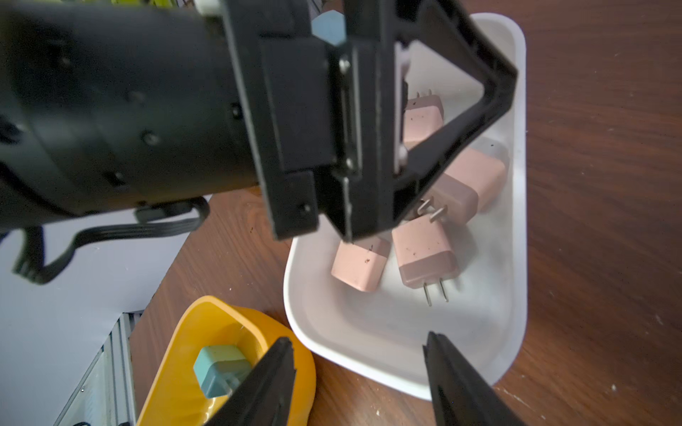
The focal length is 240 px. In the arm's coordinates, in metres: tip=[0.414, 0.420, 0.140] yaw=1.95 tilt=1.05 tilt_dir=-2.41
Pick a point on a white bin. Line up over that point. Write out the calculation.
White bin: pixel (406, 383)
Where the gripper would land: (430, 352)
Error right in the image ≈ 0.003 m
Error up in the image ≈ -0.014 m
Image right, in the arm's axes = (cos(yaw), sin(yaw)) = (cos(1.95), sin(1.95)) = (-0.370, 0.929)
Image up, in the arm's axes = (-sin(yaw), cos(yaw)) = (-0.929, -0.370)
Move = error right × image right + error up × image up = 0.003 × (-0.370, 0.929) + (-0.014) × (-0.929, -0.370) = (0.012, 0.008) m
Goal = tip + move = (0.414, 0.420) + (0.012, 0.008) = (0.426, 0.428) m
Length of the move = √(0.012² + 0.008²) = 0.014 m
Lined up already (within 0.02 m)? 0.014 < 0.02, so yes
